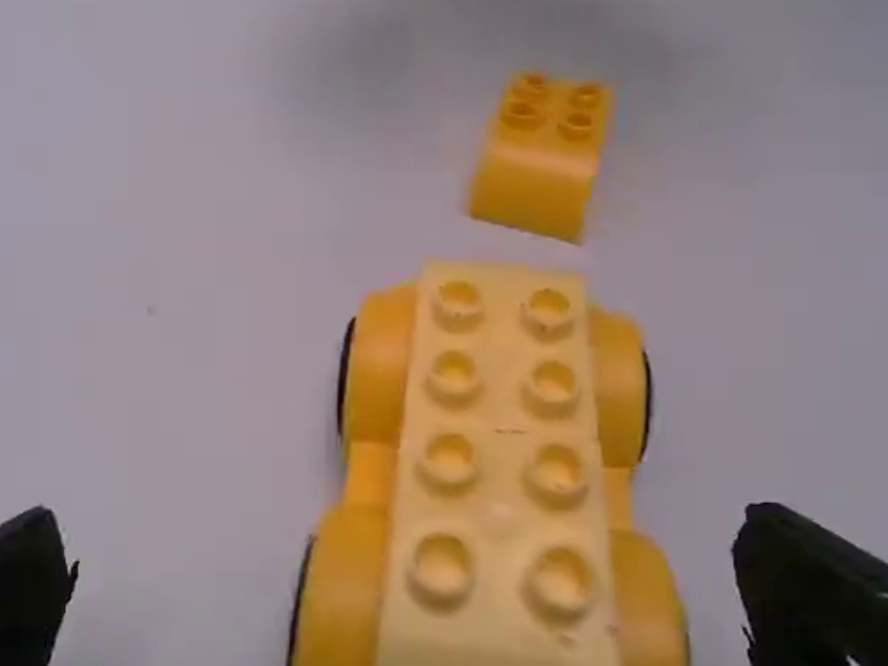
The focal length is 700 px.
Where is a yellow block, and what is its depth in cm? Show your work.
Location: (537, 171)
Edge pixels: (487, 139), (598, 166)
Size in pixels = sqrt((598 - 487)**2 + (166 - 139)**2) = 114 px
Physical size ~ 3.1 cm
Distance = focal length * physical size / size in pixels = 700 * 3.1 / 114 = 19.0 cm
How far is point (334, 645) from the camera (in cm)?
9.7
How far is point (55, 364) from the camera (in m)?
0.166
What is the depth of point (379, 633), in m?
0.094
